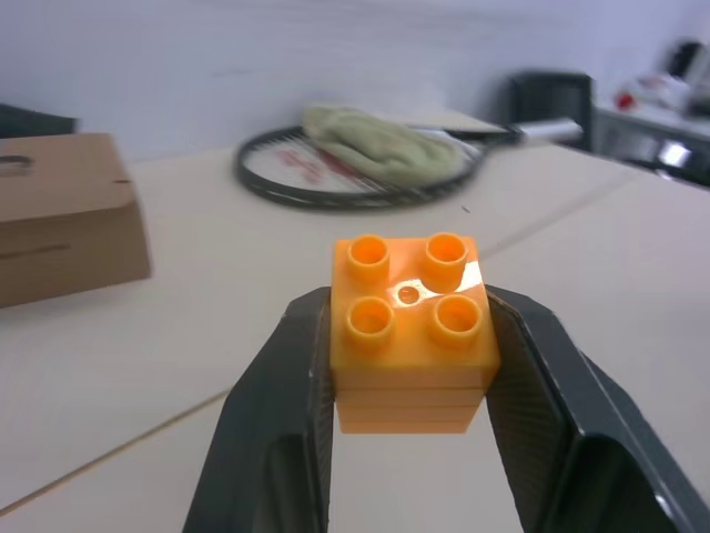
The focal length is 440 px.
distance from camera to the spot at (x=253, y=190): 495 millimetres
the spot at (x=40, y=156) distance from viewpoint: 338 millimetres
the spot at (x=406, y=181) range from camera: 501 millimetres
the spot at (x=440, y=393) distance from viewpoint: 88 millimetres
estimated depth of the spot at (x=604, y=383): 62 millimetres
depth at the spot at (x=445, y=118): 869 millimetres
